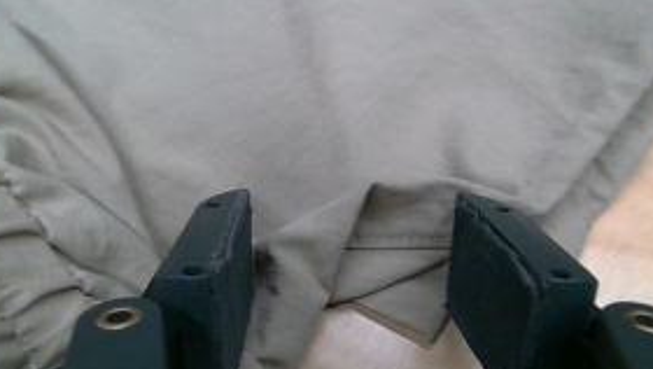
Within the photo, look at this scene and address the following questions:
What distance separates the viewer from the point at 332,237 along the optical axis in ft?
0.323

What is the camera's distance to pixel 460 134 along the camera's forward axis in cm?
11.8

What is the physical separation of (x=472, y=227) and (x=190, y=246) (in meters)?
0.047

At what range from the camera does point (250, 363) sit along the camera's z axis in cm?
8.8

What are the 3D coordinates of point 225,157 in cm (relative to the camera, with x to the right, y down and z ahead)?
(-2.3, -0.6, 11.6)

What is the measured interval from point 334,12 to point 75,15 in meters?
0.076

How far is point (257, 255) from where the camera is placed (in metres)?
0.099

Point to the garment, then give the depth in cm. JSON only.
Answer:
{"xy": [309, 78], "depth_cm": 13.0}

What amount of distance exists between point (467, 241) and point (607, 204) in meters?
0.046

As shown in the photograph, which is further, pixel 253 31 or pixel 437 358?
pixel 253 31

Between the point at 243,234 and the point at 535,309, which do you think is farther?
the point at 243,234

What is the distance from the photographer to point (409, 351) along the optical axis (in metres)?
0.105

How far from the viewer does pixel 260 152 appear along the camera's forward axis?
11.7cm

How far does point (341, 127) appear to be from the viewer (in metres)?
0.119

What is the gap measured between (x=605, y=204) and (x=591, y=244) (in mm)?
10

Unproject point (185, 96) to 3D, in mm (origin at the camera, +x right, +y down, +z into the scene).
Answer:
(-35, -22, 128)

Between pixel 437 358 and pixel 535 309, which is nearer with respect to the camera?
pixel 535 309

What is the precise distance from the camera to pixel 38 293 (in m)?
0.093
